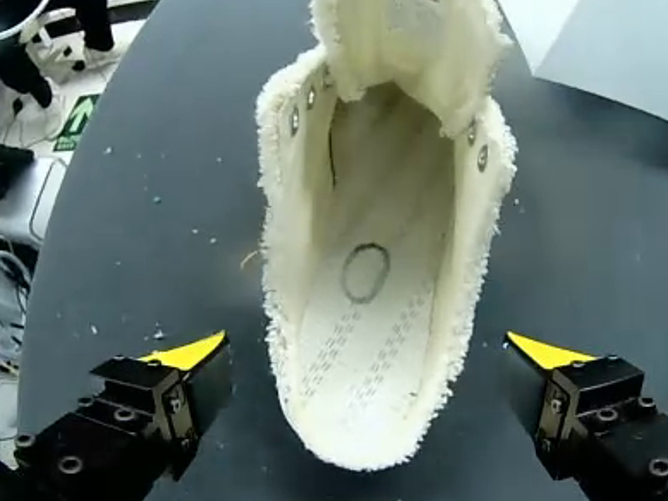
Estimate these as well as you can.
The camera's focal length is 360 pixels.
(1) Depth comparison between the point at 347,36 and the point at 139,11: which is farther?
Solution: the point at 139,11
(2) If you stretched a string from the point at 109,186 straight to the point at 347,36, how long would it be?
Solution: 180 mm
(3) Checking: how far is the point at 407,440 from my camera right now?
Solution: 121 mm
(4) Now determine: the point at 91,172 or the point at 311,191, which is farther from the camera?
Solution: the point at 91,172
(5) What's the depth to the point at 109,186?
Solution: 204 mm
